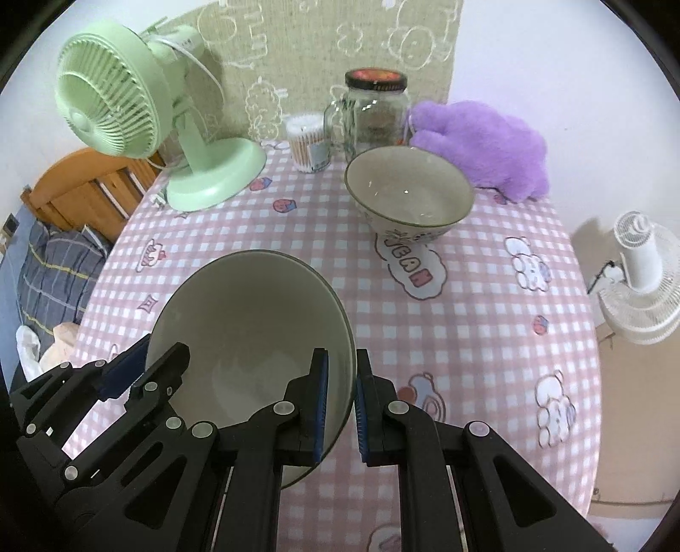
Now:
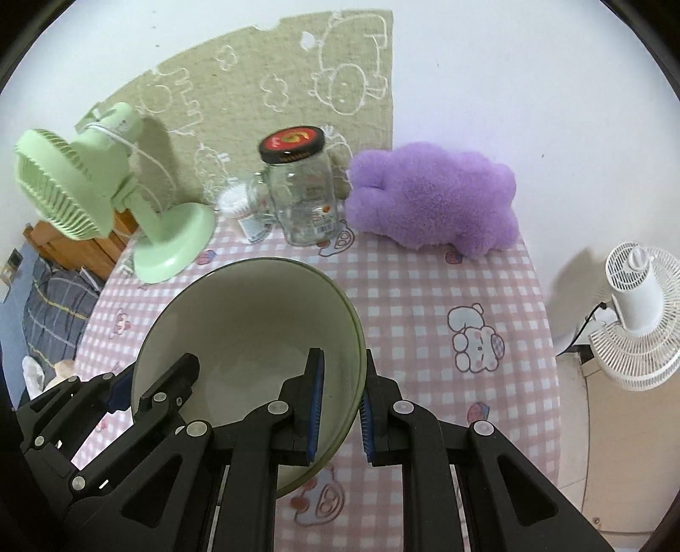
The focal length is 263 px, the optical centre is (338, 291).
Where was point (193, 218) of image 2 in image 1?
[240, 150]
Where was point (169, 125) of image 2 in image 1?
[226, 56]
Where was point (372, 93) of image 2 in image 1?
[437, 55]
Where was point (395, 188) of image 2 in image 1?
[457, 134]
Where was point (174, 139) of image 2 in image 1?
[228, 71]
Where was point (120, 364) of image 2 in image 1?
[153, 297]
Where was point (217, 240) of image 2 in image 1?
[270, 170]
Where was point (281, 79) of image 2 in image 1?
[358, 28]
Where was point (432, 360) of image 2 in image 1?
[499, 276]
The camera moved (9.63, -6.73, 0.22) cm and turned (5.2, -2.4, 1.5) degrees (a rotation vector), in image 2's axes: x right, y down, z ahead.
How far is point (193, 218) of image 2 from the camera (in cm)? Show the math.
Same point in image 1: (240, 150)
Lens distortion: too large to triangulate
Depth ≈ 37.3 cm
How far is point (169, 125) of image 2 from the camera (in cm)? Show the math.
Same point in image 1: (226, 56)
Lens distortion: too large to triangulate
Depth ≈ 28.3 cm
